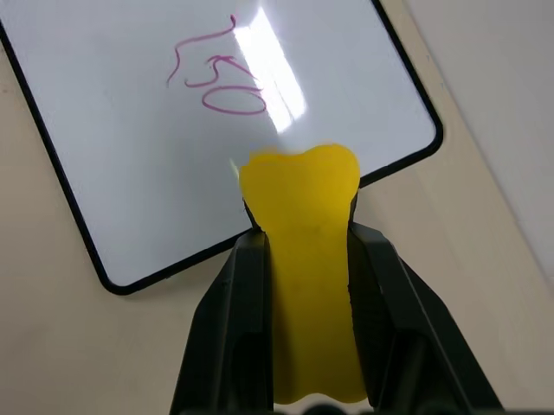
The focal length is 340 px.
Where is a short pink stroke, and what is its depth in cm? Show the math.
Location: (251, 90)
Endpoints: (233, 114), (235, 86)
Size in pixels = sqrt((235 - 233)**2 + (114 - 86)**2) = 28 px
Physical size ~ 1.6 cm
Depth = focal length * physical size / size in pixels = 340 * 1.6 / 28 = 19.4 cm
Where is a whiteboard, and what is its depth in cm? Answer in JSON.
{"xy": [124, 175], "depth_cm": 18.6}
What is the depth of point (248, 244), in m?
0.08
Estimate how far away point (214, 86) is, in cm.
18.7
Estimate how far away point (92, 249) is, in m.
0.18
